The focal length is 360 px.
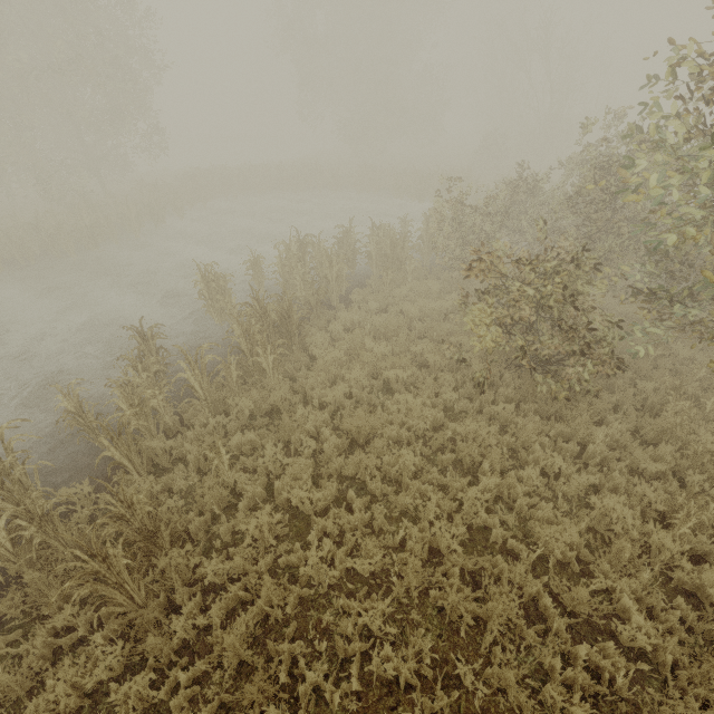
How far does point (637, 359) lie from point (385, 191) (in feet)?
72.8

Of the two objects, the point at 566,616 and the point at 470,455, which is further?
the point at 470,455

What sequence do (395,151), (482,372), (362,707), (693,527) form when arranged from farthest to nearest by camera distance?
1. (395,151)
2. (482,372)
3. (693,527)
4. (362,707)

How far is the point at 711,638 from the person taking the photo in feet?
14.1

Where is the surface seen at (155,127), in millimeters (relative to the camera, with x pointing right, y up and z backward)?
(-12480, 14208, -22125)

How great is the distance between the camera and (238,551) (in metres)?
5.23

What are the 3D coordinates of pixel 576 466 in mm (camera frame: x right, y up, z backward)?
(3680, -1844, -5992)

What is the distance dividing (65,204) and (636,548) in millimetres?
25688

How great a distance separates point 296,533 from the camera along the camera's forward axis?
554 cm

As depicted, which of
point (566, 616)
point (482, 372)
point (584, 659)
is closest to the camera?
point (584, 659)

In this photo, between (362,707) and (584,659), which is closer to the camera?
(362,707)

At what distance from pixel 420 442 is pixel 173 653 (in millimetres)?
4655

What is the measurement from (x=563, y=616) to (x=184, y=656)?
4.75 metres

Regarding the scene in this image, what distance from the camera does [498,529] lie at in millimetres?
5215

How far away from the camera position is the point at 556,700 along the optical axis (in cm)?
361

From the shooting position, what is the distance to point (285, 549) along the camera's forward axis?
5.33 meters

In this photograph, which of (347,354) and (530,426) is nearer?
(530,426)

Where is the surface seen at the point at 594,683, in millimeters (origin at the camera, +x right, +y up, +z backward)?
(2680, -3688, -4035)

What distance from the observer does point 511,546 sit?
523 centimetres

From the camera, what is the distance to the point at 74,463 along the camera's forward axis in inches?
268

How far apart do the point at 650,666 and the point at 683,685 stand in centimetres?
31

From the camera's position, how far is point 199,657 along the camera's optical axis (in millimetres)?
4324
